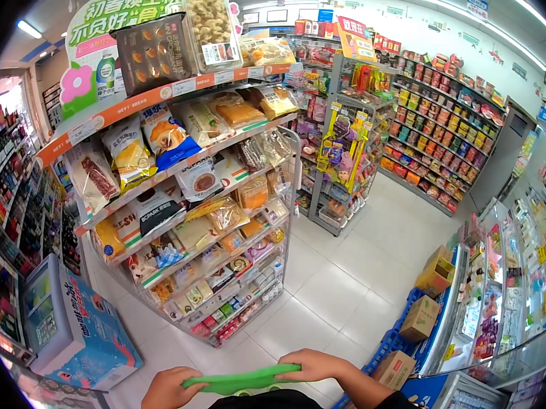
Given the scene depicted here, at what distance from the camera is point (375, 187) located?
7.801 feet

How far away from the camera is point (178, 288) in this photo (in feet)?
2.263

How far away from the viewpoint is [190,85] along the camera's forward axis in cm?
34.5

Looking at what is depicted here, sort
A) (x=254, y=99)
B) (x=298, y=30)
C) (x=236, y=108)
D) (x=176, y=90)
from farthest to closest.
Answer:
(x=298, y=30) > (x=254, y=99) > (x=236, y=108) > (x=176, y=90)

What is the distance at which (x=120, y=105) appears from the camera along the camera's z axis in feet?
0.865

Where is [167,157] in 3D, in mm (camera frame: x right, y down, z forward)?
(-232, -103, 411)

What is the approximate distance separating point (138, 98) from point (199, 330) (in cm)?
110.3

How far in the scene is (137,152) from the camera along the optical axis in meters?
0.354

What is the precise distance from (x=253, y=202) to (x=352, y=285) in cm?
155.2

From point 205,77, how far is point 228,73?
58mm

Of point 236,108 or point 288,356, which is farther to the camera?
point 236,108

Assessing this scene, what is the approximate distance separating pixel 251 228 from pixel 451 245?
2413mm

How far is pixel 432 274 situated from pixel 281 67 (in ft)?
5.995

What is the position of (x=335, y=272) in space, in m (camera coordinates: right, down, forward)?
(0.609, 0.667, 1.914)

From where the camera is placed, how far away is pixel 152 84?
0.288 metres

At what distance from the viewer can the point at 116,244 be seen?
40.6cm

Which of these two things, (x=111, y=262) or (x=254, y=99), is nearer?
(x=111, y=262)

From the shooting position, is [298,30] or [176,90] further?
[298,30]

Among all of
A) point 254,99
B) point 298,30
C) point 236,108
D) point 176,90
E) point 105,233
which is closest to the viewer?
point 176,90

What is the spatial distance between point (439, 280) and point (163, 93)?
6.696 ft

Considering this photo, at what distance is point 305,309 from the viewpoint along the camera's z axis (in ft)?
4.824

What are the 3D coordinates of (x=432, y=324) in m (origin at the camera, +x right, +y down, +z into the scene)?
(1.187, 0.912, 1.039)

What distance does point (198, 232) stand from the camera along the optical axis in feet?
2.240
